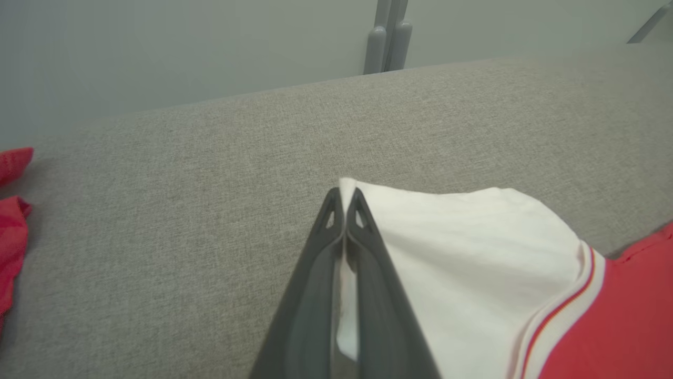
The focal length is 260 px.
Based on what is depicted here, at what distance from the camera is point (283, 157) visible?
6.99 inches

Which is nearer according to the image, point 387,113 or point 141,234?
point 141,234

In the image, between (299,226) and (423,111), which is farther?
(423,111)

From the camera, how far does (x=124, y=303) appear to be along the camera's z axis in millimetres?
127

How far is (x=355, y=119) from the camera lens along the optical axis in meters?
0.20

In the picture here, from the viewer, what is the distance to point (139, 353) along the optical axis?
4.57 inches

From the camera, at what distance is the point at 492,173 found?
0.17 meters

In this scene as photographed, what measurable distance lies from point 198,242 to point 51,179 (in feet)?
0.40

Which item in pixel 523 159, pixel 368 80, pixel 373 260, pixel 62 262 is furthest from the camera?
pixel 368 80

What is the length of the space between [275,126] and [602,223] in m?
0.23

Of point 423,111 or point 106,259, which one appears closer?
point 106,259

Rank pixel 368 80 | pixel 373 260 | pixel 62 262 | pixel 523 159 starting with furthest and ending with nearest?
pixel 368 80 → pixel 523 159 → pixel 62 262 → pixel 373 260

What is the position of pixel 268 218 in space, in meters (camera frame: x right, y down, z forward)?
(-0.040, 0.022, 0.153)

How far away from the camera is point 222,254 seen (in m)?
0.14

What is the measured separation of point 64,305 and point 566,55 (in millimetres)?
443

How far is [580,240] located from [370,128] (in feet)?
0.48

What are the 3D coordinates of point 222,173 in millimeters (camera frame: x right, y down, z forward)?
(-75, -5, 169)

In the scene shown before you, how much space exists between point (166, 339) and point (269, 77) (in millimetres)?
455

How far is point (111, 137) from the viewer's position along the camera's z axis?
0.19m

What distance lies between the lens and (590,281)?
13.1 centimetres

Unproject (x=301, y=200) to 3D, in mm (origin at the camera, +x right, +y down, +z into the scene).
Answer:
(-22, 11, 160)

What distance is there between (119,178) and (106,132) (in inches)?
2.15

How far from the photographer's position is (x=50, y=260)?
0.14 m
